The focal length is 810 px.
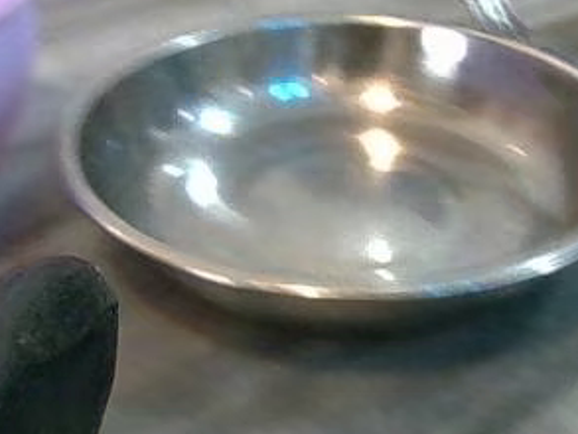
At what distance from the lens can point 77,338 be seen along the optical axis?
8.6 cm

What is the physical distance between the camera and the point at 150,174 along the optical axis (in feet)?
0.764

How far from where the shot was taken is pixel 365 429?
17.2cm

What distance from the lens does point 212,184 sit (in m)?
0.242

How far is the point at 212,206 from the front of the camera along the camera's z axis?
0.769ft

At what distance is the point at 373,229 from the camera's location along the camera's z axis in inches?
9.07

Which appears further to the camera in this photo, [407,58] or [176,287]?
[407,58]

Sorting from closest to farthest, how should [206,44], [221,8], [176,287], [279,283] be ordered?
[279,283] → [176,287] → [206,44] → [221,8]

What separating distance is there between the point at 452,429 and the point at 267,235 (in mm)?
81

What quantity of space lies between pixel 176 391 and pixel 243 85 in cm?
12.2

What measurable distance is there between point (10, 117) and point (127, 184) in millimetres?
36

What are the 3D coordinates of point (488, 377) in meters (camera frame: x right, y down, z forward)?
(0.047, 0.038, 0.184)

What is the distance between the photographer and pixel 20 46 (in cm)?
21.3

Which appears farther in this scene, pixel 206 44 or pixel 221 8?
pixel 221 8

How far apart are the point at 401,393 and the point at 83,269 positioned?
4.06 inches

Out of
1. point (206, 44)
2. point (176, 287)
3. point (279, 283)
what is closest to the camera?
point (279, 283)

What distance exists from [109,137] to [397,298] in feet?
0.347

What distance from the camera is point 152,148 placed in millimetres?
240

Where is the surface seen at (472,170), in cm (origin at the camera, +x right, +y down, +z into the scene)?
(5.7, -1.4, 24.9)

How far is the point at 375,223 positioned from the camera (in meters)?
0.232

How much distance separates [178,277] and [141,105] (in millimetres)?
80

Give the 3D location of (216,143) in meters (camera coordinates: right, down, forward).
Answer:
(-0.023, -0.023, 0.255)
